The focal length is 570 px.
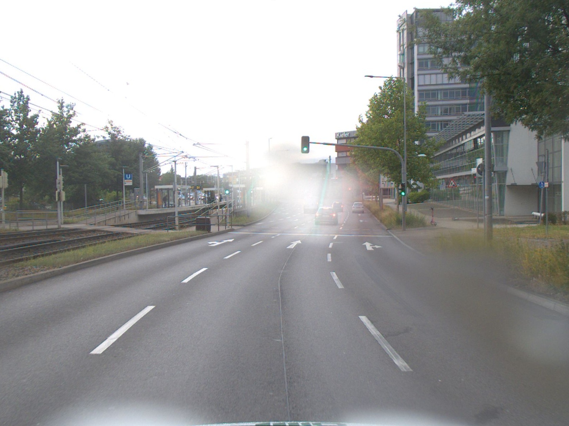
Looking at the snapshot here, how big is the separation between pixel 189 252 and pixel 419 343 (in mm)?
13879

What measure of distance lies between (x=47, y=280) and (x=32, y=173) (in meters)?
53.5

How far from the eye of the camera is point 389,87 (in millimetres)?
48068

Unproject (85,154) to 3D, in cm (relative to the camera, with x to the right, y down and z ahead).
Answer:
(-2581, -720, 7379)

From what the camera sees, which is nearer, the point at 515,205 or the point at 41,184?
the point at 515,205

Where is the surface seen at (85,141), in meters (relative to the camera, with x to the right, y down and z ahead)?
(-26.05, -8.93, 74.69)

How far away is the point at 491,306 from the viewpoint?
974cm

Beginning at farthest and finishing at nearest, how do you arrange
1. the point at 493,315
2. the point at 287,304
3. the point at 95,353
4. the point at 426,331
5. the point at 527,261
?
the point at 527,261
the point at 287,304
the point at 493,315
the point at 426,331
the point at 95,353

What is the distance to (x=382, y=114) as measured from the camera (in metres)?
48.5

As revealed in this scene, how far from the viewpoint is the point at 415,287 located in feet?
39.5

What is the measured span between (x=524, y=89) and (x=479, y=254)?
15.3ft

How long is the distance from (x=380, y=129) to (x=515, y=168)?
15042mm

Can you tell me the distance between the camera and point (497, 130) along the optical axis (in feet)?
51.3

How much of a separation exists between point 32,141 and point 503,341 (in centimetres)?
6657

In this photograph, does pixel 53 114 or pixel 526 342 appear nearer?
pixel 526 342

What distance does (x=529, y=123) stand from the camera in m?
10.9

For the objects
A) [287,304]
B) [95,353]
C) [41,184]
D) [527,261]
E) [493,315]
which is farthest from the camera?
[41,184]

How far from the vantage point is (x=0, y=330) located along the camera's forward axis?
7109mm

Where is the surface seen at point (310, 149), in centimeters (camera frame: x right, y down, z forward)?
(170, -388, 3708)

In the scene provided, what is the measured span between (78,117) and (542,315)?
7363 centimetres

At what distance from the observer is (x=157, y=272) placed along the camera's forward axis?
13.8m

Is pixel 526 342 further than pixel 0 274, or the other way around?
pixel 0 274

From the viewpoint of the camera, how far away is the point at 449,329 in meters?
7.62
